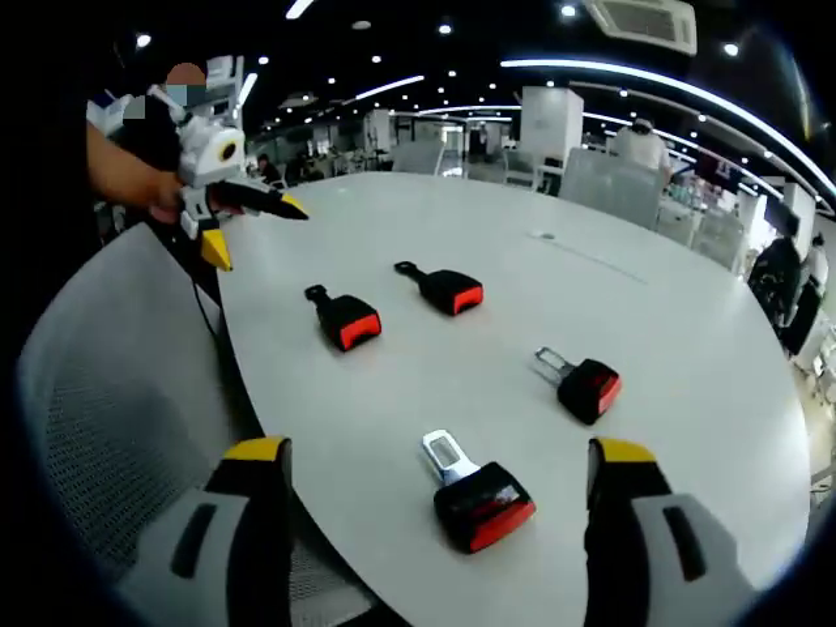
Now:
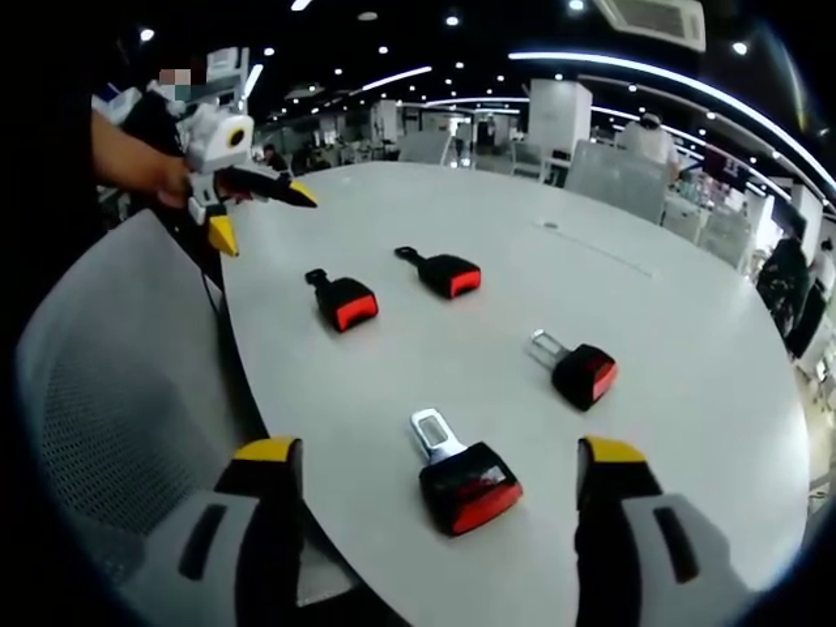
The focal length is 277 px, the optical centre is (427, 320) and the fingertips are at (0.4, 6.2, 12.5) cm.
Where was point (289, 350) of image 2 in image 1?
[292, 369]
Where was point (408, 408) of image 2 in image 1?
[417, 429]
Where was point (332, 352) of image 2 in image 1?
[336, 371]
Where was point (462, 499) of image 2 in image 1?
[477, 519]
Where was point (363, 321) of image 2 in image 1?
[367, 340]
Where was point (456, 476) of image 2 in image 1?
[471, 497]
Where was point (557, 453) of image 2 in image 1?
[564, 468]
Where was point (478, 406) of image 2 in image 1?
[485, 424]
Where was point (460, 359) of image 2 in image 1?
[466, 377]
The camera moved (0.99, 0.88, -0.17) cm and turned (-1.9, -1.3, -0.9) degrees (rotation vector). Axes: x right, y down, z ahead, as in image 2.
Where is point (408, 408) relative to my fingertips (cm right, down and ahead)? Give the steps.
Same point in image 1: (417, 429)
Lens distortion: small
Without the rotation = (417, 429) rotated by (1.9, 1.3, 0.9) degrees = (422, 418)
Shift in x = 422 − 408 = 14 px
Pixels from centre = 422 − 427 = -5 px
Depth = (focal length × move right − pixels from centre × move ahead) ÷ shift = (277 × 0.99 − (-5) × (-0.17)) ÷ 14 = (274.23 − 0.85) ÷ 14 = 273.38 ÷ 14 = 19.5 cm
Right of the camera ≈ -1.4 cm
Down from the camera ≈ 6.4 cm
From the fingertips = (right, down, depth) − fingertips = (-1.4, 6.4, 19.5) − (0.4, 6.2, 12.5) = (-1.8, 0.2, 7.0) cm
Between the fingers? no
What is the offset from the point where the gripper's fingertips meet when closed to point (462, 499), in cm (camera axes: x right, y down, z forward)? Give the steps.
Same point in image 1: (477, 519)
Lens distortion: too large to triangulate
Depth ≈ 12.3 cm
Right of the camera ≈ 1.8 cm
Down from the camera ≈ 9.5 cm
From the fingertips = (right, down, depth) − fingertips = (1.8, 9.5, 12.3) − (0.4, 6.2, 12.5) = (1.4, 3.3, -0.2) cm
Between the fingers? no
